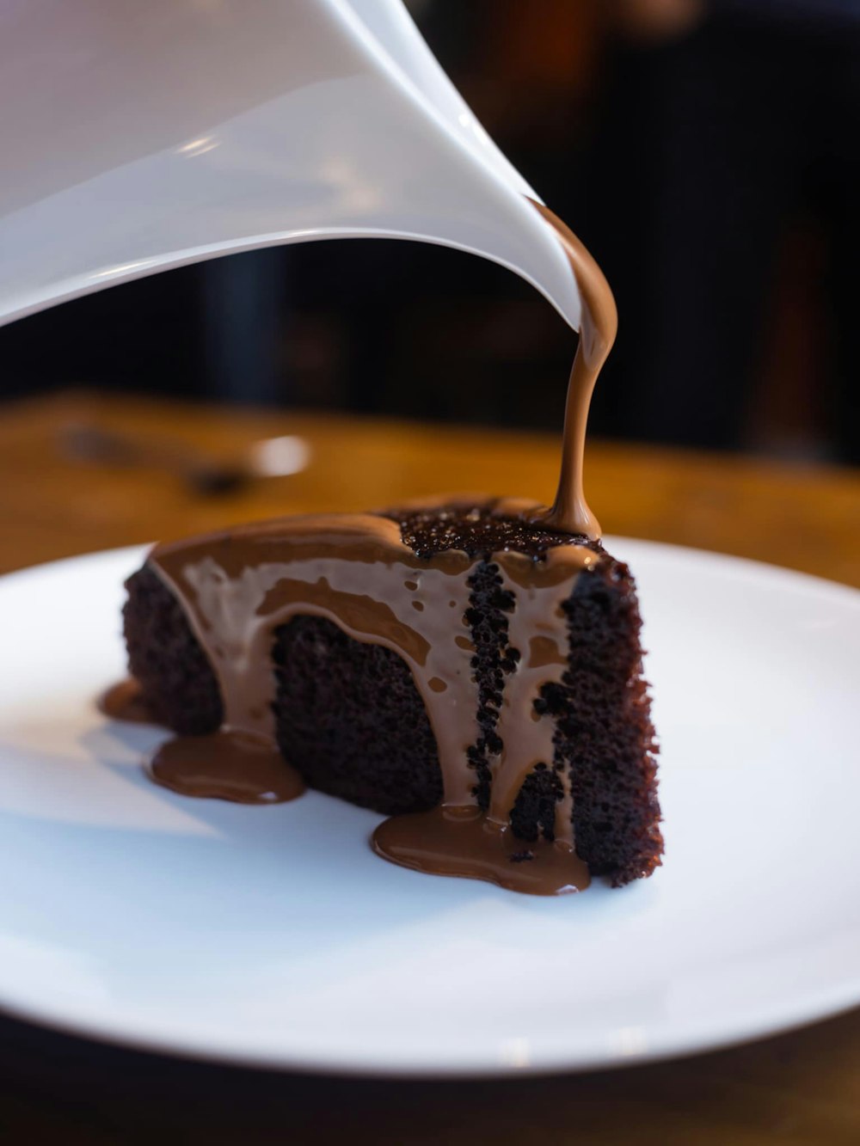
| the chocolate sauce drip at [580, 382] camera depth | 36.6 cm |
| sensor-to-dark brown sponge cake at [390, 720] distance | 38.9 cm |
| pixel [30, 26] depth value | 31.8 cm |
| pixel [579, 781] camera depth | 36.6 cm |
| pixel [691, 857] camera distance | 35.5 cm |
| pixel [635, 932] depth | 32.8 cm |
